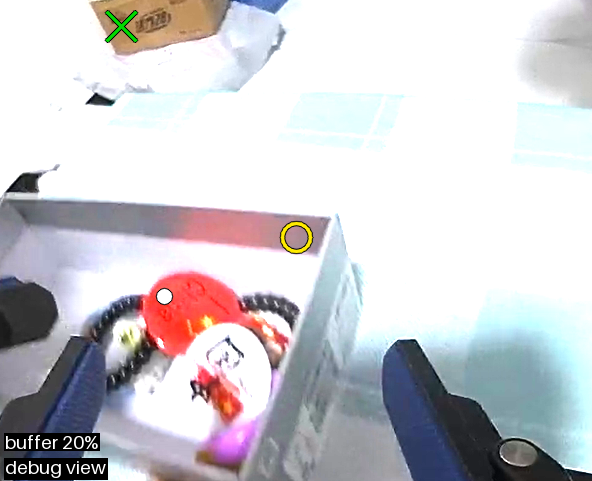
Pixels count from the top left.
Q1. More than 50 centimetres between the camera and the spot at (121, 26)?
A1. Yes.

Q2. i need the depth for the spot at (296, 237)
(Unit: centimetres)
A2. 19.5 centimetres.

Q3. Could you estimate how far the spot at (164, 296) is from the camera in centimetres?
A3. 21.7 centimetres.

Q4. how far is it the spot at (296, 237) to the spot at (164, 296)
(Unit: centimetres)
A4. 6.5 centimetres.

